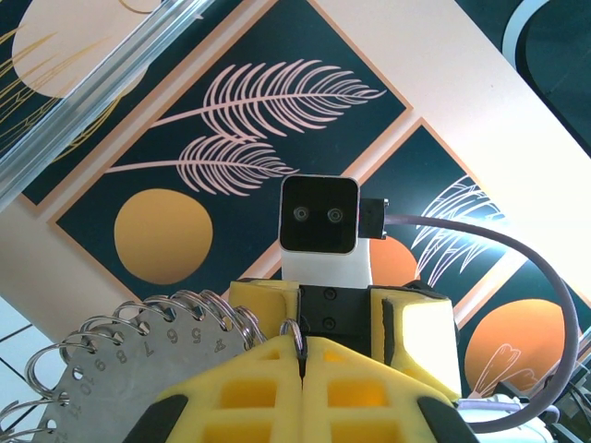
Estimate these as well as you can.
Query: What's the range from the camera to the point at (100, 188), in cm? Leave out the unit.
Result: 65.7
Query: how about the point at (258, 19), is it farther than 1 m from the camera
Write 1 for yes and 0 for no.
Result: 0
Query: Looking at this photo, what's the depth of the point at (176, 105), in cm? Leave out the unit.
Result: 65.9
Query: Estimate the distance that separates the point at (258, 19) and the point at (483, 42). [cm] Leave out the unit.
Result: 43.2
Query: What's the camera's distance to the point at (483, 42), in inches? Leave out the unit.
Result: 27.4
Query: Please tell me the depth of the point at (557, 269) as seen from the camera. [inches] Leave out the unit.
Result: 29.1
